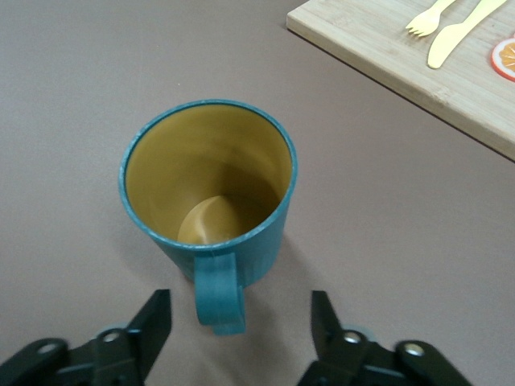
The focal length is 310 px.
In a depth visualization where nearer surfaces are drawn brighter, which would appear brighter, the cup at (208, 176) or the handle at (219, 293)?
Options: the cup | the handle
the handle
Would a camera move just long enough to touch the handle at (219, 293) be too short to touch the cup at (208, 176)?
Options: yes | no
yes
